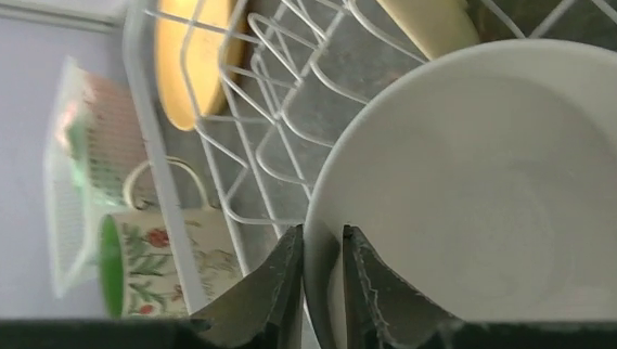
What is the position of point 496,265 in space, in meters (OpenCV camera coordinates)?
(0.072, 0.035, 0.176)

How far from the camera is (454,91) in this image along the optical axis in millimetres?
150

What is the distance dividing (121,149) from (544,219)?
54.7cm

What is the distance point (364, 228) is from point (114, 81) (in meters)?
0.576

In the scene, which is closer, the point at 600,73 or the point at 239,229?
the point at 600,73

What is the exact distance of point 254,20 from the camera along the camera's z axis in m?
0.414

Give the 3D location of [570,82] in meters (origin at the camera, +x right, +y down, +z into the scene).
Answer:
(0.080, -0.028, 0.139)

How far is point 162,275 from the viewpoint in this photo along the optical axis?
0.398m

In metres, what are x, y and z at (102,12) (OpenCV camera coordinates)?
(-0.394, -0.311, 0.919)

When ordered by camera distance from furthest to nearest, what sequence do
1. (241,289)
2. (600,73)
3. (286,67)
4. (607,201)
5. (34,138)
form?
(34,138)
(286,67)
(607,201)
(600,73)
(241,289)

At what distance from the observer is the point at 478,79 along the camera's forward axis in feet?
0.481

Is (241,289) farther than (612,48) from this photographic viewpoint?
No

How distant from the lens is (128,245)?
0.393m

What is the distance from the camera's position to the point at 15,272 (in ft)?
2.955

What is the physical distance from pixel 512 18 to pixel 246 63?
10.54 inches

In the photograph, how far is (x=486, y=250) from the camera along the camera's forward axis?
177mm

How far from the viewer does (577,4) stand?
19.1 cm

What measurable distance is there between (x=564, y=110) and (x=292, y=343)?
11.5 centimetres

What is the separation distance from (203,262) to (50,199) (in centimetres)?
55.0

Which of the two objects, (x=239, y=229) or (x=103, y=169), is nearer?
(x=239, y=229)

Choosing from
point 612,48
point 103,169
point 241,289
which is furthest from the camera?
point 103,169

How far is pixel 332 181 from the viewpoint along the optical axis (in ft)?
0.486

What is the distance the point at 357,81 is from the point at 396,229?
0.159 metres
